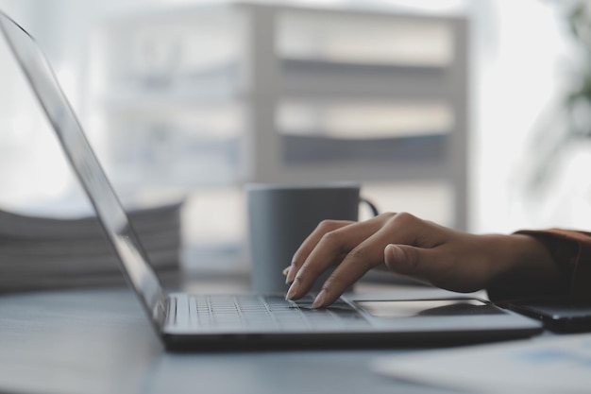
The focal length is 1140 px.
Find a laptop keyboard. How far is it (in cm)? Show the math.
Position in the image: (270, 314)
Endpoints: (191, 308), (364, 317)
Span in the image = sqrt((364 - 191)**2 + (317 - 308)**2) = 173 px
Actual span ~ 10.6 cm
Depth = focal length * actual span / span in the image = 1140 * 10.6 / 173 = 69.8 cm
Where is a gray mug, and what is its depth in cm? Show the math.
Position in the image: (291, 225)
Endpoints: (251, 263), (350, 182)
Span in the image = sqrt((350 - 251)**2 + (263 - 182)**2) = 128 px
Actual span ~ 9.5 cm
Depth = focal length * actual span / span in the image = 1140 * 9.5 / 128 = 84.6 cm
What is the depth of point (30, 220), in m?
0.939
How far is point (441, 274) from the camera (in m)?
0.769
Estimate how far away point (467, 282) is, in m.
0.785
